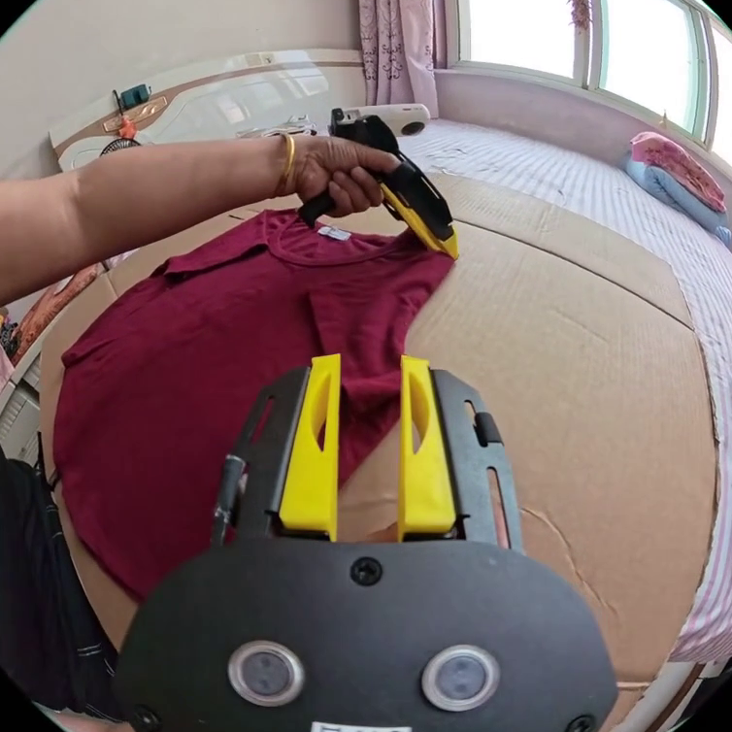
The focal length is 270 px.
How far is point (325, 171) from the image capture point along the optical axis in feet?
1.053

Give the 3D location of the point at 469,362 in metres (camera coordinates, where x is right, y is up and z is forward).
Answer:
(0.132, 0.004, 0.331)

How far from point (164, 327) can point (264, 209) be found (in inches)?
19.85

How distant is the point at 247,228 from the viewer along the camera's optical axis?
599 mm

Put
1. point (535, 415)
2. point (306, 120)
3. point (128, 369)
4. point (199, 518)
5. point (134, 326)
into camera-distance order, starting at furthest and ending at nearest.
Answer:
point (306, 120) → point (134, 326) → point (128, 369) → point (535, 415) → point (199, 518)

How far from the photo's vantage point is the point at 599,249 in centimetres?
48.6

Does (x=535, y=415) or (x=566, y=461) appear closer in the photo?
(x=566, y=461)

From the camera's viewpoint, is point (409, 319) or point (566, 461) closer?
point (566, 461)

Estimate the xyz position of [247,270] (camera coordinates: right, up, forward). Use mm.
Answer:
(-234, 187, 483)

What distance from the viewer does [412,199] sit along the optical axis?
359mm

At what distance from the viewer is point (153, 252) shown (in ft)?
2.130

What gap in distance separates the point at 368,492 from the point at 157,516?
0.252m

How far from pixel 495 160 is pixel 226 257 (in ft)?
4.335

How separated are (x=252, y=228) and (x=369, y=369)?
527mm

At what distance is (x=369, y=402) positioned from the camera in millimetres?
291

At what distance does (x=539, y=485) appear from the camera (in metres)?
0.232

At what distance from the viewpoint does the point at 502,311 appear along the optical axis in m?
0.380

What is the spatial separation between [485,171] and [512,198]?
1.435 feet

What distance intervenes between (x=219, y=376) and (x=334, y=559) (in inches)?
13.77

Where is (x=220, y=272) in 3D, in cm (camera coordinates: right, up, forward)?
(-29.9, 19.2, 49.3)

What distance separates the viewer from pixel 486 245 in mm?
493

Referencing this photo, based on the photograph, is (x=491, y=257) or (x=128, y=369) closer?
(x=128, y=369)

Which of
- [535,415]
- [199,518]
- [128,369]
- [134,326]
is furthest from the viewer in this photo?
[134,326]
